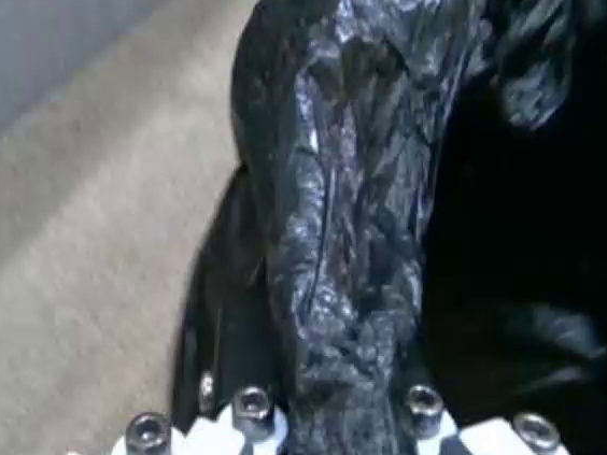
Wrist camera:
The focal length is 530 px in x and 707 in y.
range to the surface at x=84, y=230 (cm): 41
camera depth of the surface at x=182, y=57 (cm): 50
which farther the surface at x=37, y=209 or the surface at x=262, y=364: surface at x=37, y=209
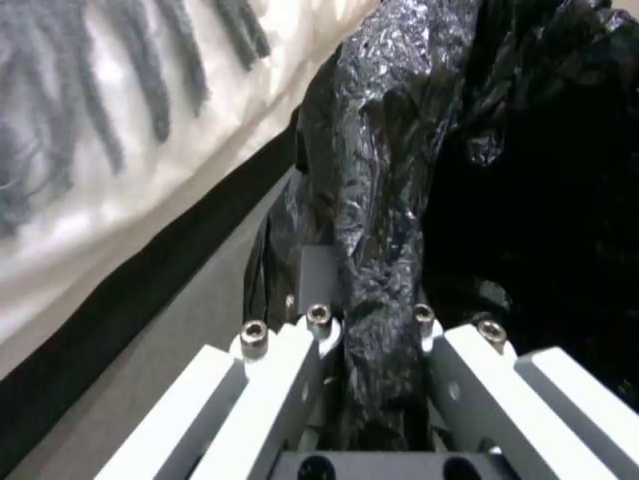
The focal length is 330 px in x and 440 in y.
range to the surface at x=343, y=111 (cm): 11
camera depth of the surface at x=184, y=165 (cm): 31
which farther the surface at x=272, y=75 or the surface at x=124, y=144: surface at x=272, y=75
